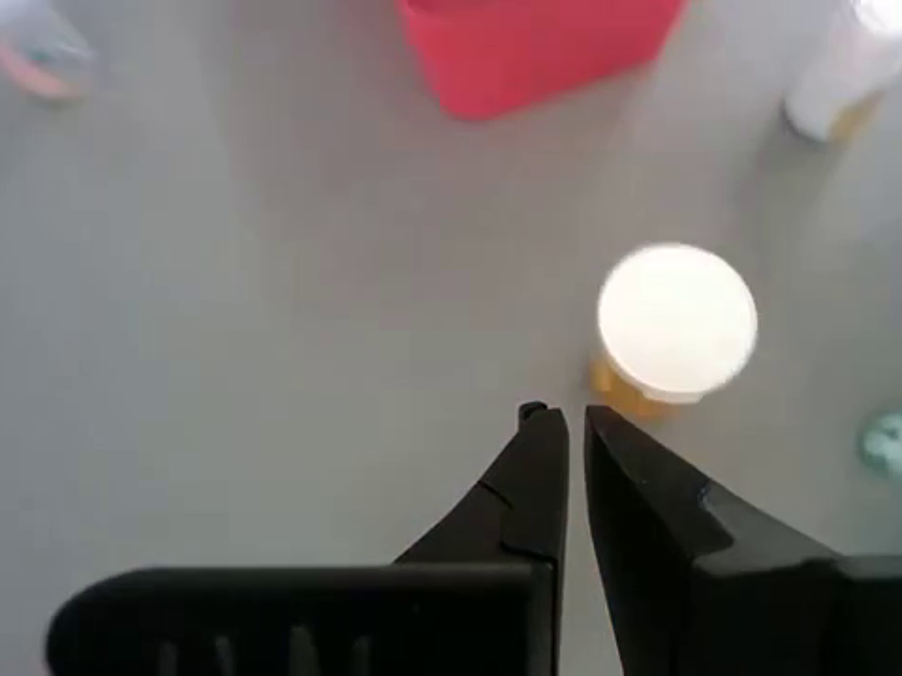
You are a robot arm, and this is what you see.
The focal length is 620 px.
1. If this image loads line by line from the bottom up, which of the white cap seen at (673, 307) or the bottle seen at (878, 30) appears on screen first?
the white cap
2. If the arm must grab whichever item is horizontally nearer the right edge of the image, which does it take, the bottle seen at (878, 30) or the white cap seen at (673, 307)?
the bottle
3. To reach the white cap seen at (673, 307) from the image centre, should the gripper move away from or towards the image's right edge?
towards
